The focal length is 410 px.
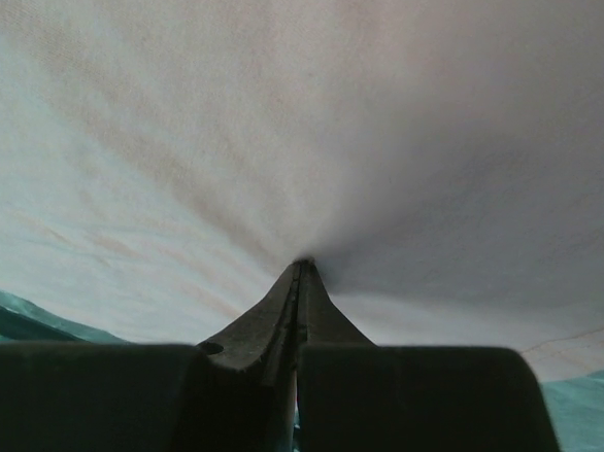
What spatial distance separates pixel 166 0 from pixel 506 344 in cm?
15.8

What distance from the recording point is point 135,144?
4.89 inches

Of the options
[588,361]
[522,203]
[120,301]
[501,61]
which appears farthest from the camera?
[120,301]

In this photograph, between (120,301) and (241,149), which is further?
(120,301)

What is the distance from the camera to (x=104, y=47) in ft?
0.324

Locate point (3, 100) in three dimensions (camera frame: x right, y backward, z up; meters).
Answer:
(-0.090, -0.124, 0.038)

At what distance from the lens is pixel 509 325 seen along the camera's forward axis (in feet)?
0.469

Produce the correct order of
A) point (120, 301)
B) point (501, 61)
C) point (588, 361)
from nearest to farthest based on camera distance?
point (501, 61), point (588, 361), point (120, 301)

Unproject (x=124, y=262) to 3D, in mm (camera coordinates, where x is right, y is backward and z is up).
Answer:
(-83, -192, -17)

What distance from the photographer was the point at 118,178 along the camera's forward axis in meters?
0.140

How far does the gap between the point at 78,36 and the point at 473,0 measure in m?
0.088

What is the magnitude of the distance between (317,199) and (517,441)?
95 millimetres

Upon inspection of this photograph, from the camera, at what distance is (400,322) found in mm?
165

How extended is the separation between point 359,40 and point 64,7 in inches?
2.63

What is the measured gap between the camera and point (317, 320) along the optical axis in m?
0.092

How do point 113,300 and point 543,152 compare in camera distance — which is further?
point 113,300

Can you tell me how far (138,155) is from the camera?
12.8 cm

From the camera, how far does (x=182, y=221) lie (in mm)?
149

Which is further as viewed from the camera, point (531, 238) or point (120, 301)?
point (120, 301)

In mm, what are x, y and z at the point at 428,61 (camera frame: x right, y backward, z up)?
(25, -78, 32)

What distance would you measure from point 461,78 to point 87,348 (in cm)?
7.7

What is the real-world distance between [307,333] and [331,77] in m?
0.055

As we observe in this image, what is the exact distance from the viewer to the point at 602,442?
0.209 meters
